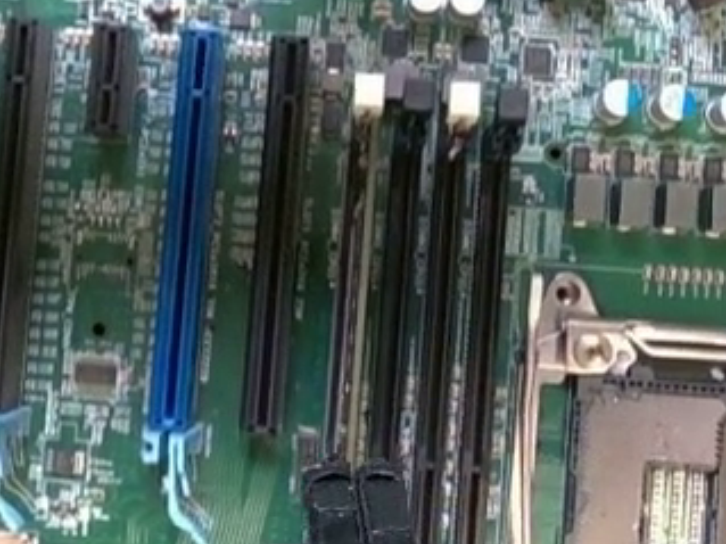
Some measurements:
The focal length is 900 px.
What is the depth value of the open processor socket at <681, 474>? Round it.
21 cm.
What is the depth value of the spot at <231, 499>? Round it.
21 cm.
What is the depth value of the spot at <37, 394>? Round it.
20 cm.
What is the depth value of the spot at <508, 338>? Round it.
21 cm.
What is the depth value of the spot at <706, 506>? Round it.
21 cm.
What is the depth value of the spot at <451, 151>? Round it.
20 cm.
